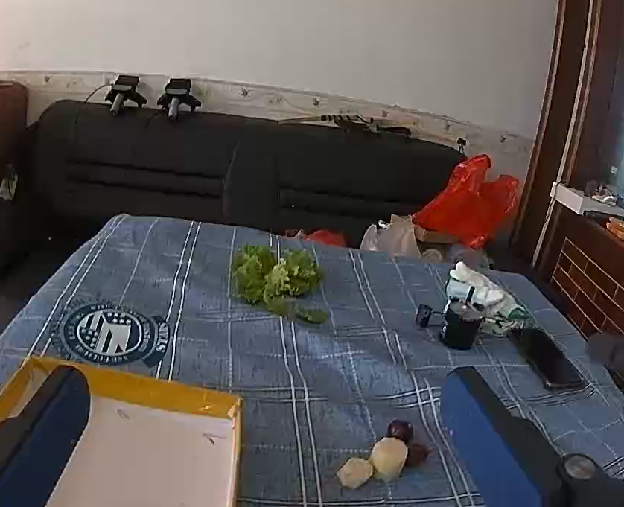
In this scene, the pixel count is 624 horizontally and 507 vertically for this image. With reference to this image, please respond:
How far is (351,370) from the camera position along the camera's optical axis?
54.6 centimetres

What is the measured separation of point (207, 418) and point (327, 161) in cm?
134.7

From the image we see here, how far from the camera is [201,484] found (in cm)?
35.6

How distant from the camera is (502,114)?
186.7 centimetres

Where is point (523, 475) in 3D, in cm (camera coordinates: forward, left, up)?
(7.1, -4.0, -4.1)

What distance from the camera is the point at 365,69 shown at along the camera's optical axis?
174.6 cm

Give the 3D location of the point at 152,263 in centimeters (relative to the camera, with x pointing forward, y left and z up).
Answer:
(69.0, 25.0, -1.7)

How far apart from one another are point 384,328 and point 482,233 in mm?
896

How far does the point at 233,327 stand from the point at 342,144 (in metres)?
1.228

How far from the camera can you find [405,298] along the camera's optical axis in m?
0.756

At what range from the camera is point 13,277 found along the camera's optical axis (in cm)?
115.9

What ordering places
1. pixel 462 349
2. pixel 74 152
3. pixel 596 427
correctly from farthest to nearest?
pixel 74 152 → pixel 462 349 → pixel 596 427

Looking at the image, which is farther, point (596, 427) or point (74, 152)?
point (74, 152)

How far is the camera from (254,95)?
1.740 m

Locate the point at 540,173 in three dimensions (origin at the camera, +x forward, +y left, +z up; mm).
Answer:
(1688, -941, 318)

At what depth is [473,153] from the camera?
1.897 meters

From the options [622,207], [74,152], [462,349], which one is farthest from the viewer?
[74,152]

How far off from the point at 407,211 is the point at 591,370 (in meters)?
1.179

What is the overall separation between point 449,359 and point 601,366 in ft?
0.942

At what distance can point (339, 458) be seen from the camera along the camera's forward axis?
421mm

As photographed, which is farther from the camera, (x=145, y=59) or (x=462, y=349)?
(x=145, y=59)

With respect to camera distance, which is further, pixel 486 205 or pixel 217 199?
pixel 217 199

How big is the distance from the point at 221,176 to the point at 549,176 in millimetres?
1295
